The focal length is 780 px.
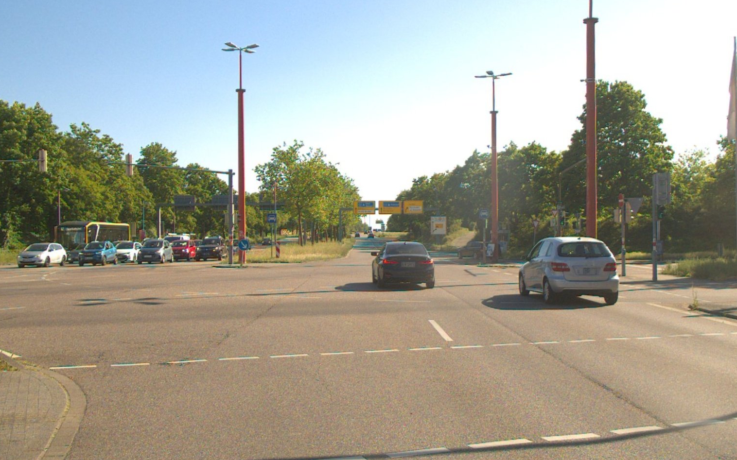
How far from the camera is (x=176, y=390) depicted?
26.9 feet

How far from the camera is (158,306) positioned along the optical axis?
18.0 m

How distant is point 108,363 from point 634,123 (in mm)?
61432

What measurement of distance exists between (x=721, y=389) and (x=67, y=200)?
73.3 m

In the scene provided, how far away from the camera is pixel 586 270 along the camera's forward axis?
19001 millimetres

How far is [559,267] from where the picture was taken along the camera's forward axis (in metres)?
18.8

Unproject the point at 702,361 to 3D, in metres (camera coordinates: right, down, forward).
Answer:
(4.43, 1.67, 10.45)

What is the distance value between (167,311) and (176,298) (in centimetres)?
337

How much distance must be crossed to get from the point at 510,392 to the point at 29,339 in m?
7.82

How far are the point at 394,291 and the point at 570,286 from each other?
6.28m

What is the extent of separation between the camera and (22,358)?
10382 millimetres

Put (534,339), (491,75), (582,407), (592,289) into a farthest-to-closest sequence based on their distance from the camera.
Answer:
(491,75), (592,289), (534,339), (582,407)

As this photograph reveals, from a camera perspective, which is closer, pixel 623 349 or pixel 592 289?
pixel 623 349

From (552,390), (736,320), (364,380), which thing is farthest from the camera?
(736,320)

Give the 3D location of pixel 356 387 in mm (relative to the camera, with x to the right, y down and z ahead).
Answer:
(-132, 1621, 8428)

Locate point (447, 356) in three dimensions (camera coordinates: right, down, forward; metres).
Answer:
(1.06, 1.63, 10.57)

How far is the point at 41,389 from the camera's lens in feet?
27.2

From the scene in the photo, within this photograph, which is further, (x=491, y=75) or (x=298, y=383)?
(x=491, y=75)

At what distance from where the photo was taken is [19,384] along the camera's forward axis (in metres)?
8.56

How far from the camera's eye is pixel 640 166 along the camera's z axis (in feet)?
207

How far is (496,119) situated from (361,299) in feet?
122

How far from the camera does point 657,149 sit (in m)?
67.7

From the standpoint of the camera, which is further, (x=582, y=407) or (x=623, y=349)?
(x=623, y=349)
